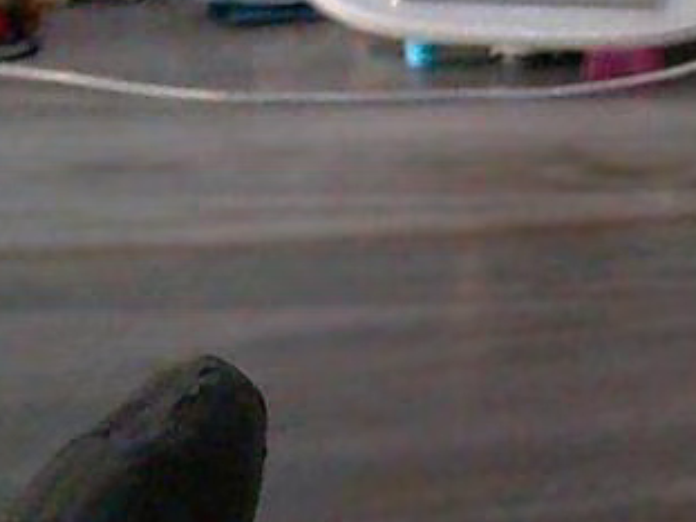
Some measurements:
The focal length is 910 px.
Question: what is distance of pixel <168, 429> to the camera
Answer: approximately 8.0 centimetres

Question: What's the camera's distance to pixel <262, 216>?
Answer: approximately 30.3 centimetres

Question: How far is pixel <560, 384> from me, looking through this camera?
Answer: approximately 20.5 centimetres

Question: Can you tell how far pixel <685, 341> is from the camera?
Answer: approximately 21.9 centimetres

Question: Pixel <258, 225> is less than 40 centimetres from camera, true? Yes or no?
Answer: yes

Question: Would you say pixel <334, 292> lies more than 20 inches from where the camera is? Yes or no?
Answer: no

